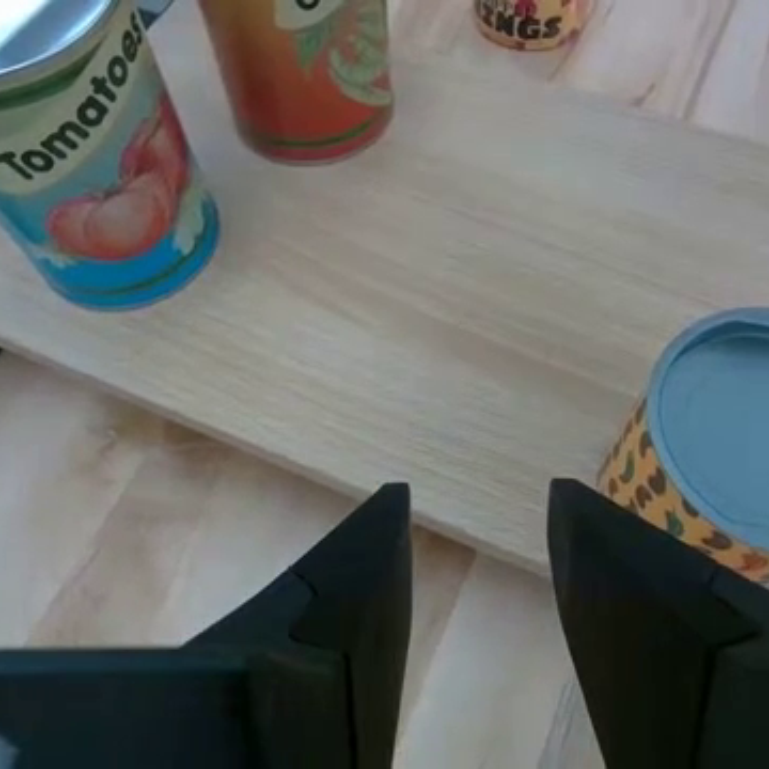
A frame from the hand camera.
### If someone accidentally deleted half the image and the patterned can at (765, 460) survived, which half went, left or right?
left

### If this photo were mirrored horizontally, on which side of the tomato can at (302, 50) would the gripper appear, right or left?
left

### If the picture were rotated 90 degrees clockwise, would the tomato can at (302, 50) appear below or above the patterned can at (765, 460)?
above

